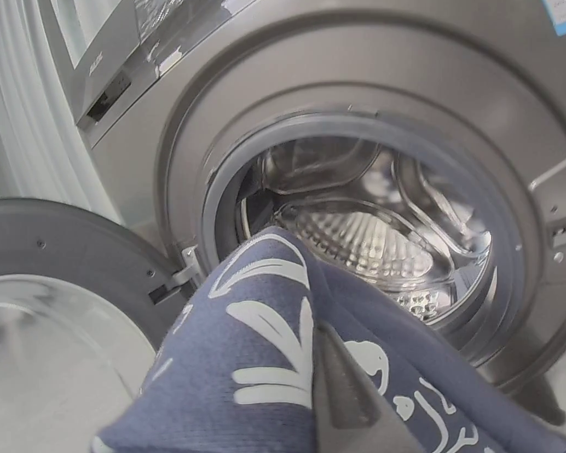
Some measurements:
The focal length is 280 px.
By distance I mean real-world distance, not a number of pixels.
- Distance, the point at 252,10 to the point at 110,136?
- around 0.259 metres
- What is the distance between the camera and the point at 461,118?
- around 0.163 metres
- The point at 110,136 is how far from the camera?
- around 0.326 metres
- Compute the depth of the point at 200,192 in camera coordinates.
- around 0.303 metres
- Which one is more in the foreground, the point at 486,136 or the point at 269,107?
- the point at 486,136
- How far are the point at 269,107 and the point at 461,118 from each other?
- around 0.150 metres
- Estimate how far from the lens the point at 252,10 is.
- around 0.176 metres
